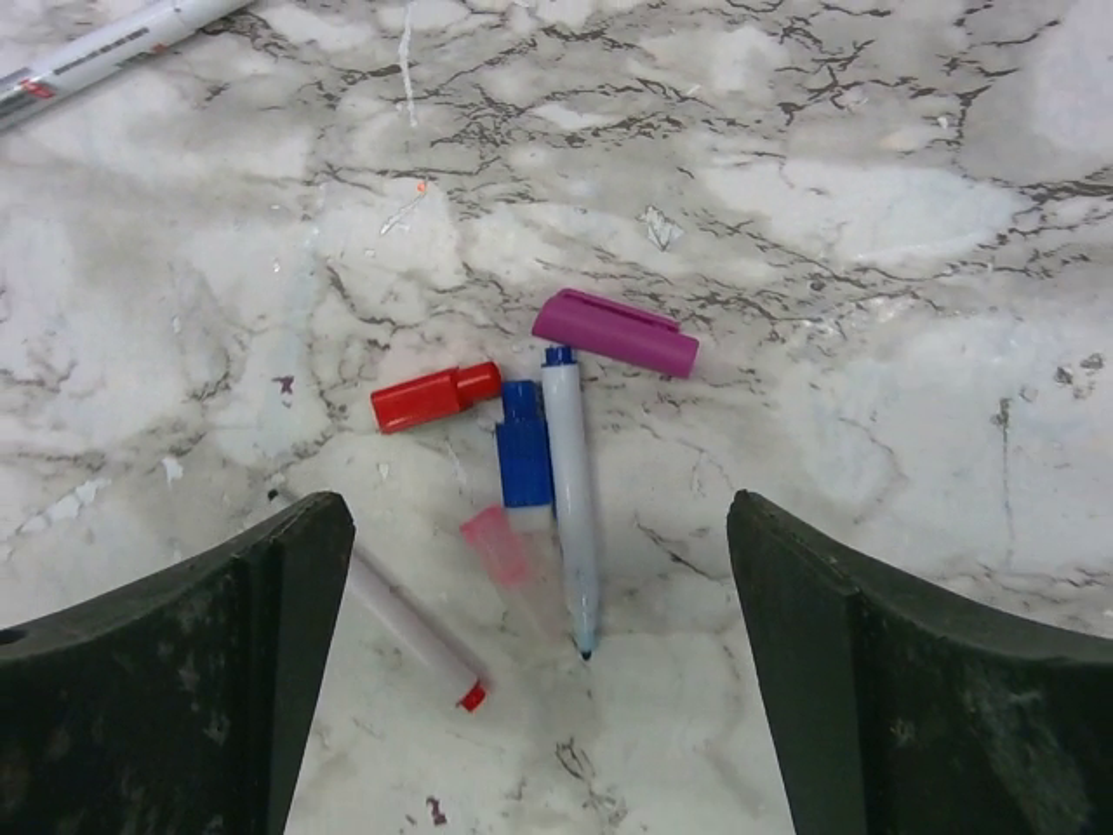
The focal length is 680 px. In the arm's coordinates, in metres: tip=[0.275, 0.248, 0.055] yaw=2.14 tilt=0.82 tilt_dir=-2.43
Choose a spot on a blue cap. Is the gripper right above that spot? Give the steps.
Blue cap: pixel (524, 435)
Spot straight below the gripper: (559, 487)
Gap right in the image ≈ -0.009 m
Gap up in the image ≈ 0.014 m
Image right, in the arm's axes = (cos(yaw), sin(yaw)) = (cos(2.14), sin(2.14)) = (-0.539, 0.842)
Image up, in the arm's axes = (-sin(yaw), cos(yaw)) = (-0.842, -0.539)
Move = gap right × image right + gap up × image up = -0.009 × (-0.539, 0.842) + 0.014 × (-0.842, -0.539) = (-0.007, -0.015) m
Target = tip + move = (0.275, 0.248) + (-0.007, -0.015) = (0.268, 0.233) m
Length of the move = √((-0.007)² + (-0.015)²) = 0.017 m
Lined up (within 0.02 m)? 0.017 < 0.02, so yes
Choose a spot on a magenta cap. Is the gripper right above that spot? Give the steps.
Magenta cap: pixel (581, 320)
Spot straight below the gripper: (559, 487)
Gap right in the image ≈ 0.006 m
Gap up in the image ≈ 0.043 m
Image right, in the arm's axes = (cos(yaw), sin(yaw)) = (cos(2.14), sin(2.14)) = (-0.539, 0.842)
Image up, in the arm's axes = (-sin(yaw), cos(yaw)) = (-0.842, -0.539)
Move = gap right × image right + gap up × image up = 0.006 × (-0.539, 0.842) + 0.043 × (-0.842, -0.539) = (-0.039, -0.018) m
Target = tip + move = (0.275, 0.248) + (-0.039, -0.018) = (0.236, 0.230) m
Length of the move = √((-0.039)² + (-0.018)²) = 0.043 m
Lined up (within 0.02 m)? 0.043 ≥ 0.02, so no
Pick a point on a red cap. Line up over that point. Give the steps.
Red cap: pixel (439, 395)
Spot straight below the gripper: (559, 487)
Gap right in the image ≈ -0.031 m
Gap up in the image ≈ 0.024 m
Image right, in the arm's axes = (cos(yaw), sin(yaw)) = (cos(2.14), sin(2.14)) = (-0.539, 0.842)
Image up, in the arm's axes = (-sin(yaw), cos(yaw)) = (-0.842, -0.539)
Move = gap right × image right + gap up × image up = -0.031 × (-0.539, 0.842) + 0.024 × (-0.842, -0.539) = (-0.003, -0.039) m
Target = tip + move = (0.275, 0.248) + (-0.003, -0.039) = (0.272, 0.209) m
Length of the move = √((-0.003)² + (-0.039)²) = 0.039 m
Lined up already (within 0.02 m)? 0.039 ≥ 0.02, so no
